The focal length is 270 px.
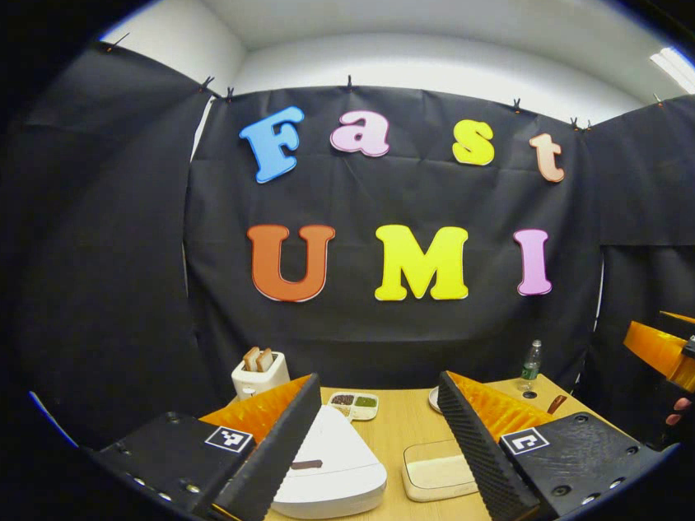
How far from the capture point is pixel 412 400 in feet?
2.225

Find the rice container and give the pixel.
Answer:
(440, 472)

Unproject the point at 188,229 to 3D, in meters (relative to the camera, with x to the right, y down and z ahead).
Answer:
(-0.617, -0.133, 0.869)

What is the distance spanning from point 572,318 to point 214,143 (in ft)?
5.424

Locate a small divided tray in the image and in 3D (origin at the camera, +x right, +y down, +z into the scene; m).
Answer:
(354, 402), at (0.005, 0.483, 0.682)

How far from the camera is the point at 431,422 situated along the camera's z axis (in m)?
0.547

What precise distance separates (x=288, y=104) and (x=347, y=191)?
0.521 meters

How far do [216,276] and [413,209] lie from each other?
760 millimetres

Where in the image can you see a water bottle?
(531, 363)

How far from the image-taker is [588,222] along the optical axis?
0.740 m

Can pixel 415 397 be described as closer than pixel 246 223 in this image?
Yes

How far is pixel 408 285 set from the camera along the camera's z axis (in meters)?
0.871

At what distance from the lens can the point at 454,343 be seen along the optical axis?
845 millimetres

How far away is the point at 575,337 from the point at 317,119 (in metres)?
1.431

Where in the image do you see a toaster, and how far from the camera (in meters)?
(258, 380), 0.583 meters

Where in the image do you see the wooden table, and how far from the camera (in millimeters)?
(398, 424), 558 millimeters

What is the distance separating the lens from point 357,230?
0.892m

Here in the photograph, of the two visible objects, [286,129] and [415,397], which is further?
[286,129]

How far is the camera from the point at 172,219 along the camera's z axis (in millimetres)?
792

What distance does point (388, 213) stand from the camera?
2.894 feet

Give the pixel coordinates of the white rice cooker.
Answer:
[328, 477]

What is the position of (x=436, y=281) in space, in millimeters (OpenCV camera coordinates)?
(300, 84, 856)
